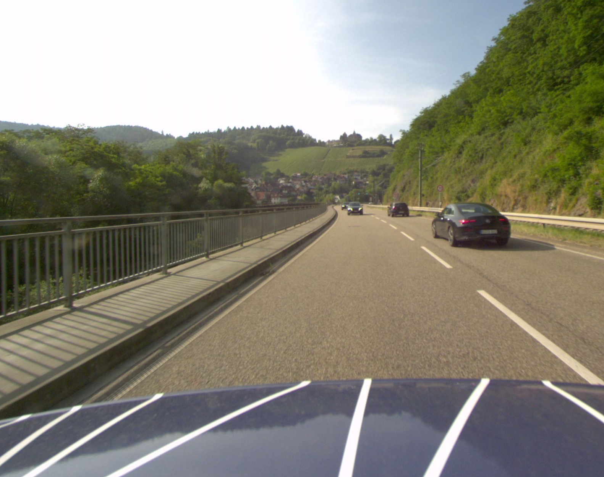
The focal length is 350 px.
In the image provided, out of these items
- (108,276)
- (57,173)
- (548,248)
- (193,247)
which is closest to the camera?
(108,276)

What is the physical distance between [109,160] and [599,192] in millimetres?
48425

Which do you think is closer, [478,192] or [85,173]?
[85,173]

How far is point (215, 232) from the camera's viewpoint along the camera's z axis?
987 cm

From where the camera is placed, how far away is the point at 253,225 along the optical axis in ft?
43.1

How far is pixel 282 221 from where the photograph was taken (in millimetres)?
17501

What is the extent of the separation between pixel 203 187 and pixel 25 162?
34.3 m

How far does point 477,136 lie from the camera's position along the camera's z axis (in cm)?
4879

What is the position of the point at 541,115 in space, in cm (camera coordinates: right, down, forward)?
(2638, -1333, 3289)

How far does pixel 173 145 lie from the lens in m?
76.1

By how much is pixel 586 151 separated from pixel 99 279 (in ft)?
98.1

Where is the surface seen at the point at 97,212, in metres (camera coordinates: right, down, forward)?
(-20.13, -2.87, 40.15)

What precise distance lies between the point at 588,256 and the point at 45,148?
39.9m

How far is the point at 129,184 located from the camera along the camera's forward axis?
44671 millimetres

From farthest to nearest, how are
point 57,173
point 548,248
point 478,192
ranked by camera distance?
1. point 478,192
2. point 57,173
3. point 548,248

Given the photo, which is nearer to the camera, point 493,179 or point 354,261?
point 354,261

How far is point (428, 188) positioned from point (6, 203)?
5735 centimetres

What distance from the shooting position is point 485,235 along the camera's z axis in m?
8.01

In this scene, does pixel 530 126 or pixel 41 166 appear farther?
pixel 530 126

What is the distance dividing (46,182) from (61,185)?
3.13 feet

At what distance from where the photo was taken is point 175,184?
182 feet

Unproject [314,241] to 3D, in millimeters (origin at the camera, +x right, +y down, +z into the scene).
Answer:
(685, 106, 15465)

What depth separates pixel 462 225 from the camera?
30.0ft
